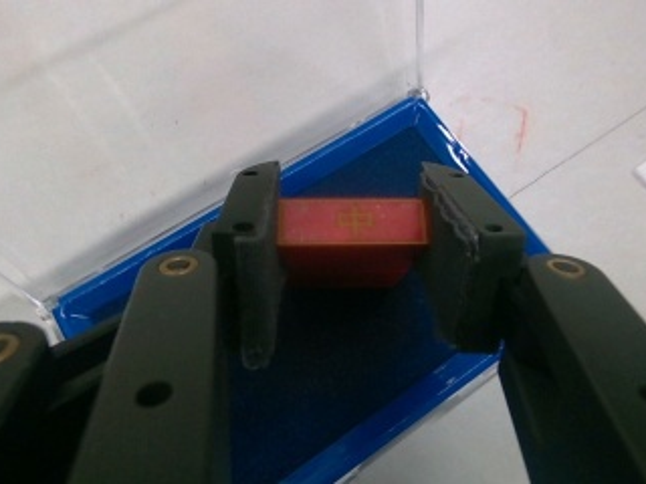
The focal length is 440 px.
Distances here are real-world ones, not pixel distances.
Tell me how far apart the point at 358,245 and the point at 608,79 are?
0.142 meters

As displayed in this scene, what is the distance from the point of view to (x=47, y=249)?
0.143 m

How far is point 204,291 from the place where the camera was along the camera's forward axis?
0.071m

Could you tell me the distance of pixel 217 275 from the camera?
76mm

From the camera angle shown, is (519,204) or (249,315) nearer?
(249,315)

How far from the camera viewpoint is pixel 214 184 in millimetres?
153

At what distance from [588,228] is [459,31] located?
93 millimetres

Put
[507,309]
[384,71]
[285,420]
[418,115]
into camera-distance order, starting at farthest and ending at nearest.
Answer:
1. [384,71]
2. [418,115]
3. [285,420]
4. [507,309]

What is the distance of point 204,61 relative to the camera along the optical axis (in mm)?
169

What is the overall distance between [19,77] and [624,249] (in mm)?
229

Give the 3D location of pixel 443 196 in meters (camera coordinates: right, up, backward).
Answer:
(0.026, 0.010, -0.096)

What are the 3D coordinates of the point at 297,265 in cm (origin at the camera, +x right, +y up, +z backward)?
(-0.6, -0.6, -10.7)

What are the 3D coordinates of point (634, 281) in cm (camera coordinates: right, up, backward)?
(10.4, -1.3, -14.6)

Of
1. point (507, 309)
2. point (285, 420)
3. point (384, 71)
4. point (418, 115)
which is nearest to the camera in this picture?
point (507, 309)

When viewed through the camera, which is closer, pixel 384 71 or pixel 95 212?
pixel 95 212

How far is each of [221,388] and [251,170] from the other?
6.1 cm

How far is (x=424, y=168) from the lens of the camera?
0.108 m

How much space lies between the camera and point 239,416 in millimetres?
116

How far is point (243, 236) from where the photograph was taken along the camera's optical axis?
81 millimetres

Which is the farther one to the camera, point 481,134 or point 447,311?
point 481,134

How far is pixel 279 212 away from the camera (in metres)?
0.102

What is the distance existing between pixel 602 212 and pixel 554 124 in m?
0.038

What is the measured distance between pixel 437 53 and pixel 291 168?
0.278ft
